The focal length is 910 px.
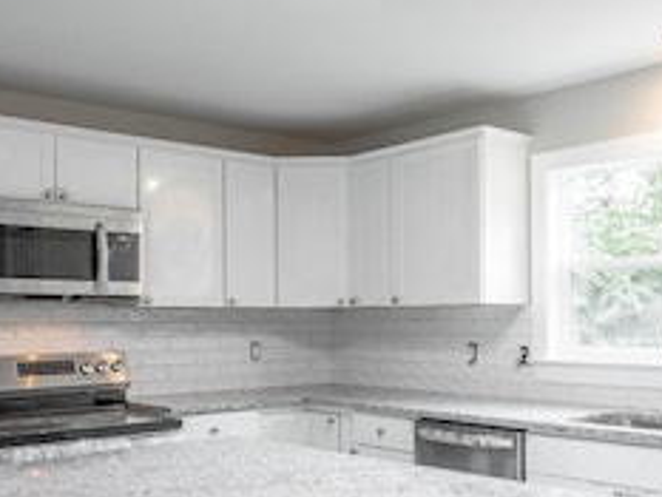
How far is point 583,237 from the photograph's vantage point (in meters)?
4.18

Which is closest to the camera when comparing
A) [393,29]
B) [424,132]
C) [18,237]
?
[393,29]

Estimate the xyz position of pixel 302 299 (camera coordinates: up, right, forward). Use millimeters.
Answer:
(-282, -137, 4922)

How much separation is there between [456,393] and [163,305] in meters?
1.53

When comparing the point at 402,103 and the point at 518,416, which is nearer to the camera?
the point at 518,416

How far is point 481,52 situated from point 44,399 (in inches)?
96.2

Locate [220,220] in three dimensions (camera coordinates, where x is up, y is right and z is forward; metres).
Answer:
(0.13, -0.54, 4.75)

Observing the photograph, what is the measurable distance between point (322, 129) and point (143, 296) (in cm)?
147

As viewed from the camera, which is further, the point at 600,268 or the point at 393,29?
the point at 600,268

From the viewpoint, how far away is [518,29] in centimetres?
338

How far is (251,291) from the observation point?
482cm

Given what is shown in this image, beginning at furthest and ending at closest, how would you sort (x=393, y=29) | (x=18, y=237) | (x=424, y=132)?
(x=424, y=132)
(x=18, y=237)
(x=393, y=29)

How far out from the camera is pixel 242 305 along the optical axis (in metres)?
4.79

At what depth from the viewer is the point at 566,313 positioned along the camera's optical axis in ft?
13.8

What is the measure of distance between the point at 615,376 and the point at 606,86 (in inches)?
50.5

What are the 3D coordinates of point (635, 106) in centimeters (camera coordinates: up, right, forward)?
(61, 132, 387)

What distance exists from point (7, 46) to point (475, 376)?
2560 mm

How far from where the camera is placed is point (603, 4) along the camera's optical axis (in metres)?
3.09

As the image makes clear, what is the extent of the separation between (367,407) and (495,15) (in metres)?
1.90

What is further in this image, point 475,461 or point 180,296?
point 180,296

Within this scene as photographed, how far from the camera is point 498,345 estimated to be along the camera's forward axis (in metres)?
4.44

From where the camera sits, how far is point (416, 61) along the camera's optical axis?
3.83 metres

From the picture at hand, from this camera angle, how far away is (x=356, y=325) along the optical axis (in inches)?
212
